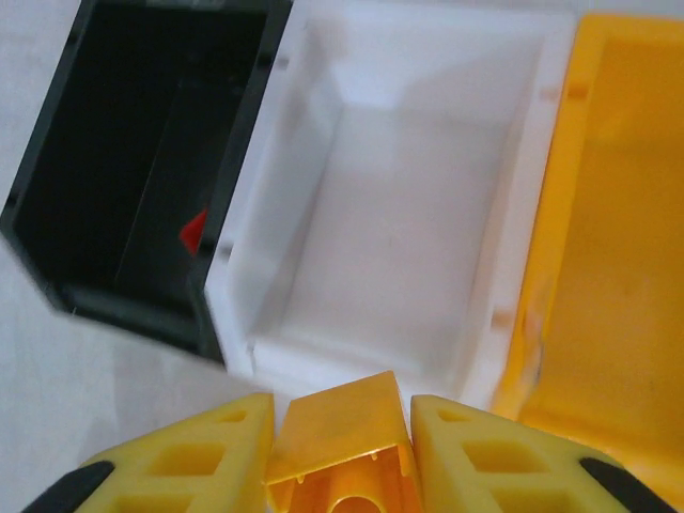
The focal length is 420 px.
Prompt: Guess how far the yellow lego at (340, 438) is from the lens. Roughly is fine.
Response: 3 inches or so.

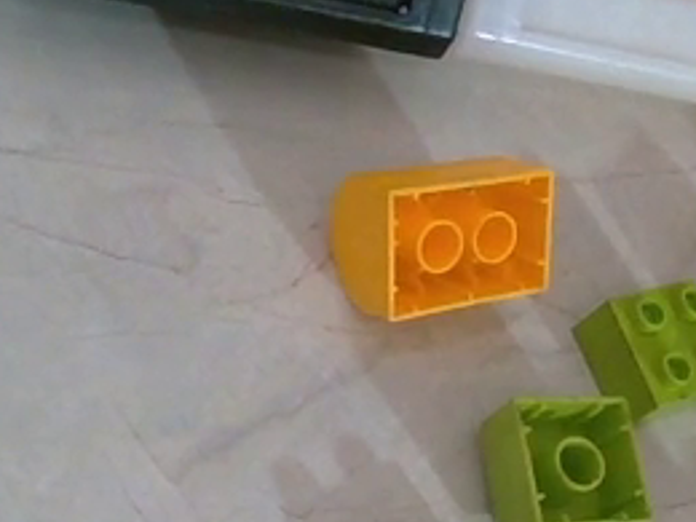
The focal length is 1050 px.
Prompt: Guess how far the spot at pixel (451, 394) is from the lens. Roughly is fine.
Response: 10 inches or so.

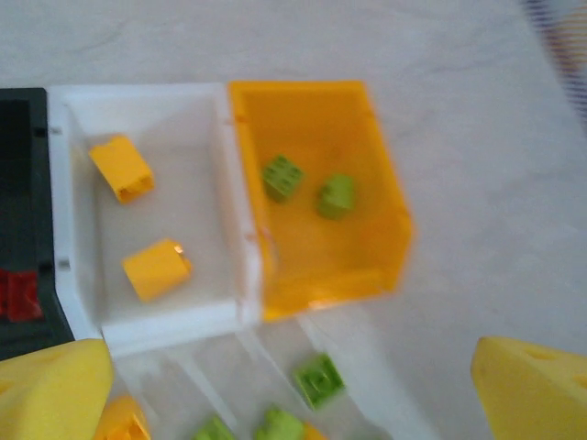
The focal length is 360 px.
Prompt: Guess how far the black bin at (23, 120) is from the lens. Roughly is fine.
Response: 10 inches or so.

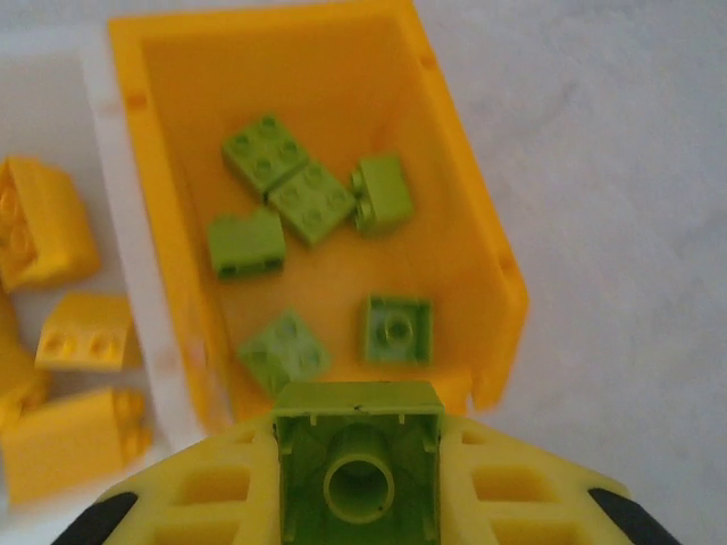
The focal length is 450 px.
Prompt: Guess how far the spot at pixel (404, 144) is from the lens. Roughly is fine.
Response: 8 inches or so.

